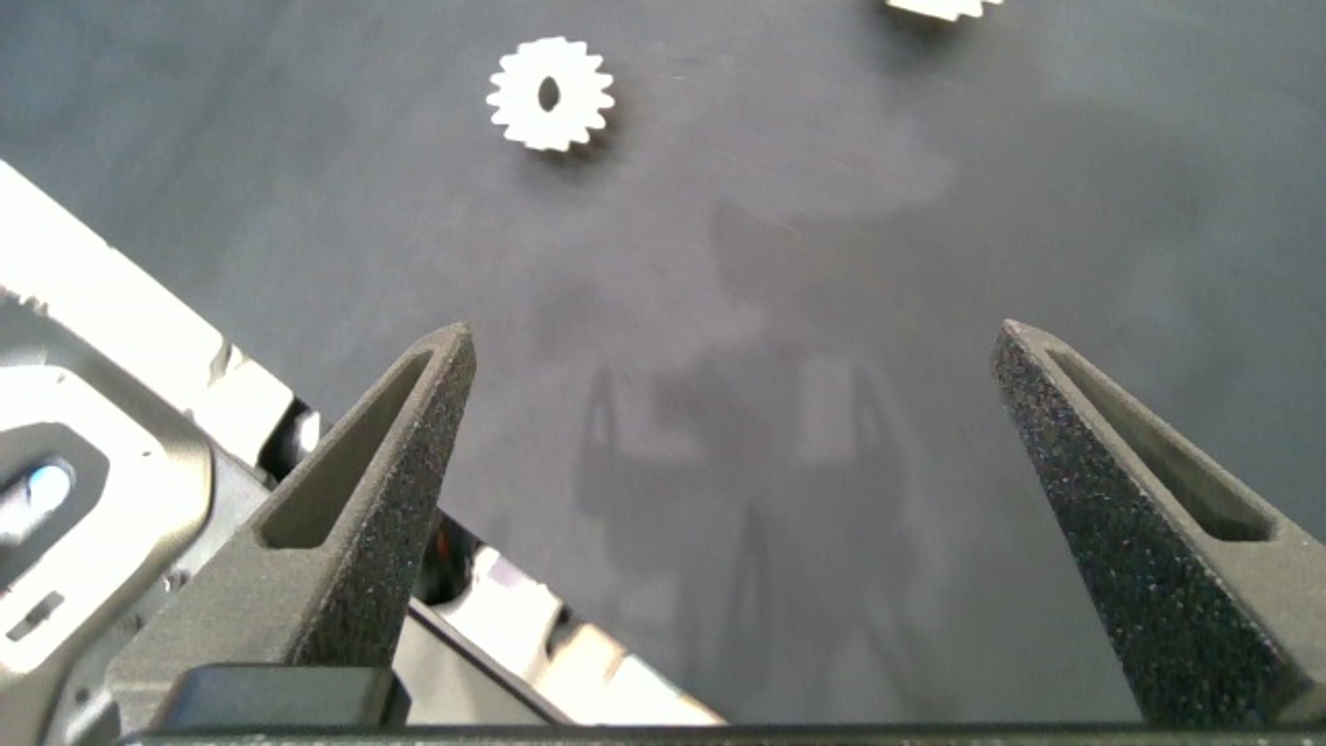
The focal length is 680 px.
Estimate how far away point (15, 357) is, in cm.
34.3
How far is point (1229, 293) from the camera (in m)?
0.252
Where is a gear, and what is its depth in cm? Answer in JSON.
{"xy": [550, 100], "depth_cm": 26.0}
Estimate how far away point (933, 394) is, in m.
0.267
